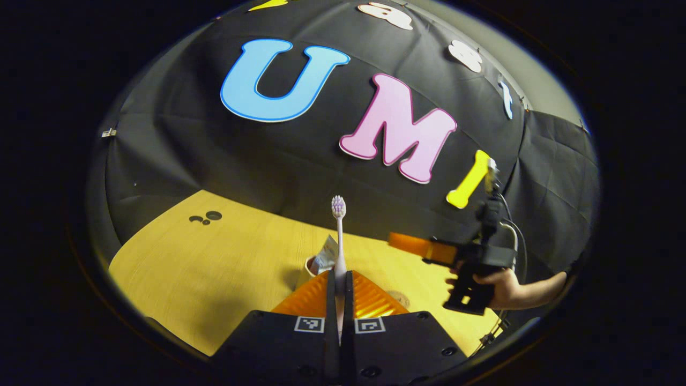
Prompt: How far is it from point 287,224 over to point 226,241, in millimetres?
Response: Straight line: 223 millimetres.

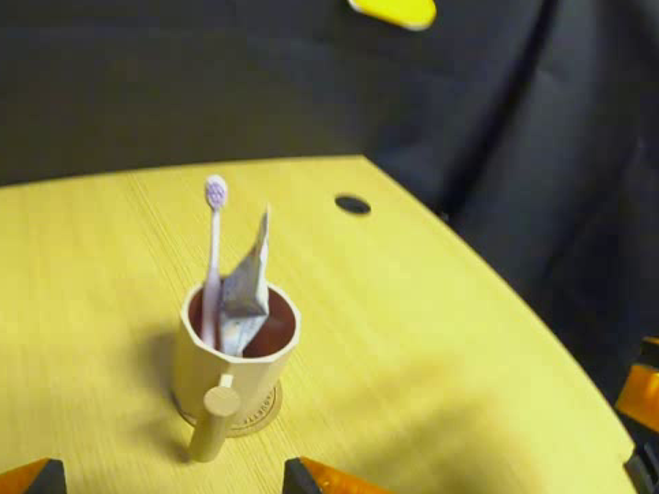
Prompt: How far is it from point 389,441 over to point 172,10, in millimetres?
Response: Straight line: 483 millimetres.

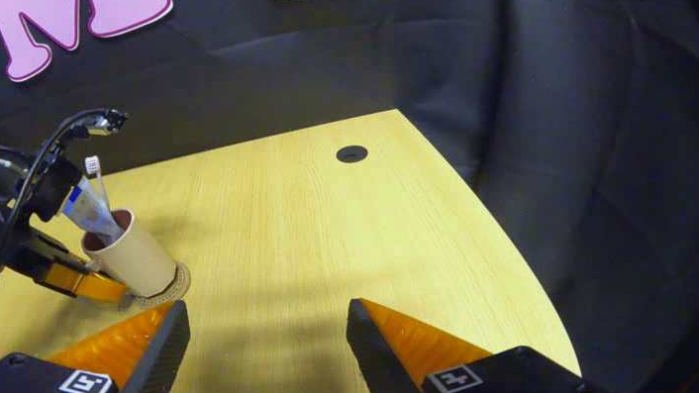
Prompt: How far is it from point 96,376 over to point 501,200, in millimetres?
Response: Straight line: 766 millimetres.

